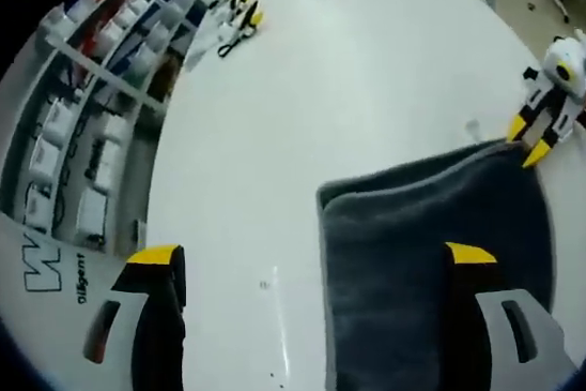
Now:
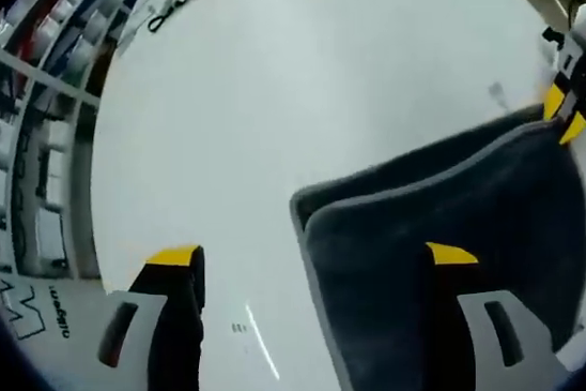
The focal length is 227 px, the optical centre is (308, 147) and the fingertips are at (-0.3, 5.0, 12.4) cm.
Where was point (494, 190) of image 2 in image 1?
[454, 197]
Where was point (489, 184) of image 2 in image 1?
[450, 192]
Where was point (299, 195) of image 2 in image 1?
[323, 187]
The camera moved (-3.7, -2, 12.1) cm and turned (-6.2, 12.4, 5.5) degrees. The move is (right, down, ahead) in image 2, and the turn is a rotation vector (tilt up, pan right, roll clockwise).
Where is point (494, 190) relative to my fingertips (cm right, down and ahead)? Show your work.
In image 1: (454, 197)
Lens distortion: too large to triangulate
Depth by eye: about 15.3 cm
Right of the camera: about 17.1 cm
Down from the camera: about 4.0 cm
From the fingertips = (right, down, depth) - fingertips = (17.1, 4.0, 15.3) - (-0.3, 5.0, 12.4) = (17.4, -1.0, 2.9) cm
Is that point where the fingertips would close? no
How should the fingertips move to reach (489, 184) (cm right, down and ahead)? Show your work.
In image 1: (450, 192)
Lens distortion: too large to triangulate
Depth by eye: about 15.7 cm
Right of the camera: about 16.6 cm
Down from the camera: about 3.5 cm
From the fingertips = (right, down, depth) - fingertips = (16.6, 3.5, 15.7) - (-0.3, 5.0, 12.4) = (16.9, -1.5, 3.3) cm
Is that point where the fingertips would close? no
